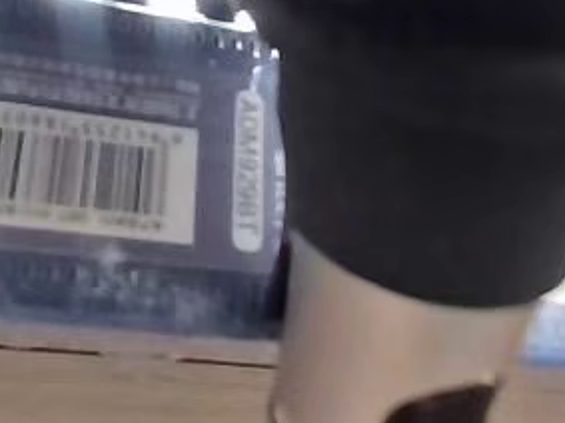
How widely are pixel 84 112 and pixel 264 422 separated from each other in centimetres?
5.2

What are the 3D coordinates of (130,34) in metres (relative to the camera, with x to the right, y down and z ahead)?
(-0.024, -0.028, 0.092)

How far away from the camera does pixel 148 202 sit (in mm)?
89

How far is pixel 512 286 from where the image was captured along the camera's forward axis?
6.1 cm

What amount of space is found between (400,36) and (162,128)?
0.05 meters

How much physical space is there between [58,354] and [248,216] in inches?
1.64

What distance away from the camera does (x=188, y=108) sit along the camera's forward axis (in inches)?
3.65

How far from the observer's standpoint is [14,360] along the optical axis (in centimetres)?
10.7

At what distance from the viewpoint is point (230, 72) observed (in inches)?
3.76

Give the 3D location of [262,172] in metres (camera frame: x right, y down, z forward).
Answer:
(-0.003, -0.006, 0.094)

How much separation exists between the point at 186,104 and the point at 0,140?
29 millimetres

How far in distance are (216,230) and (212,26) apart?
35 mm

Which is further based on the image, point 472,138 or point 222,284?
point 222,284

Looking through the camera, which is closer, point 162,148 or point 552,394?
point 162,148

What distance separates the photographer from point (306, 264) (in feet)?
0.22

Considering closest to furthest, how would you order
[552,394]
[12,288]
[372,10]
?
1. [372,10]
2. [12,288]
3. [552,394]

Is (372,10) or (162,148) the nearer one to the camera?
(372,10)

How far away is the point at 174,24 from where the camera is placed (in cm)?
9.5

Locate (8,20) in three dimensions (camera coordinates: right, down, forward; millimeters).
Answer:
(-42, -29, 86)

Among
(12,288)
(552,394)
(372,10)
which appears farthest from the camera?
(552,394)

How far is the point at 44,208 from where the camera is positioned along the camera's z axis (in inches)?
3.32

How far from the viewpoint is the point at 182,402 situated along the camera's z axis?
0.09 metres
